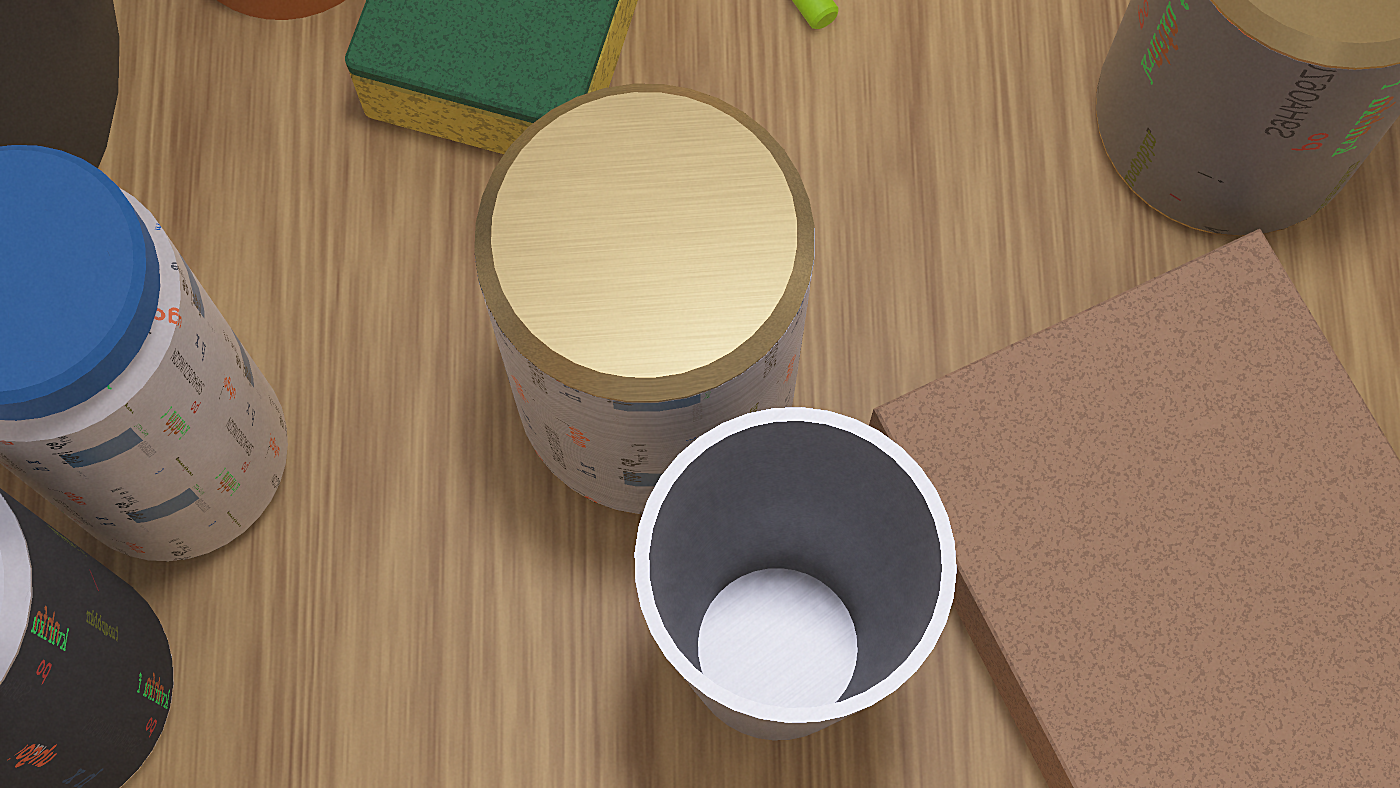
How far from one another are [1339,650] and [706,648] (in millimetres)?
156

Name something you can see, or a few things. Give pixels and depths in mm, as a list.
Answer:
- can (643, 280): 430 mm

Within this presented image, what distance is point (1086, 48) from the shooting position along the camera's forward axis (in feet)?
1.86

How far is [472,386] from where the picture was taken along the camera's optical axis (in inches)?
21.19

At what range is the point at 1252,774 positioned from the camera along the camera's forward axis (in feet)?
1.57

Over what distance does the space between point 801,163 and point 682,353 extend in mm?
147

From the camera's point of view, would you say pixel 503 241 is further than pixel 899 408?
No

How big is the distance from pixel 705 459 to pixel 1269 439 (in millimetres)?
161

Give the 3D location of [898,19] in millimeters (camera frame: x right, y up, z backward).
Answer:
(56, 106, -570)

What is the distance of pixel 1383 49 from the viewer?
1.467 ft

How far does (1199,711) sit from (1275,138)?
0.458 feet

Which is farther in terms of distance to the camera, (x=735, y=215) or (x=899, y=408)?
(x=899, y=408)

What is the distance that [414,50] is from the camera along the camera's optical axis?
530mm

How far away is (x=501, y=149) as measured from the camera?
0.55m

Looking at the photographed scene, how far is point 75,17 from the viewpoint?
0.52 metres

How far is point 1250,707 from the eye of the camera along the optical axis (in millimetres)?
485

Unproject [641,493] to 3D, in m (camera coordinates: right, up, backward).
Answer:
(-0.015, -0.025, -0.502)
